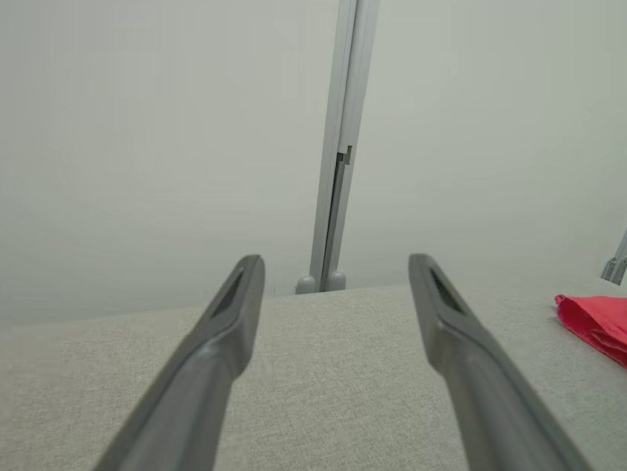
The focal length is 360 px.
Depth-wise, the surface at (340, 171) exceeds the surface at (263, 363) by 0.384 m.
The depth of the surface at (473, 171) is 0.780 m.
Looking through the camera, the surface at (86, 247) is about 0.569 m away.
From where the picture was taken, the surface at (185, 189) is about 0.588 m away.
Relative to the camera, the surface at (199, 174) sits at a depth of 0.588 m.
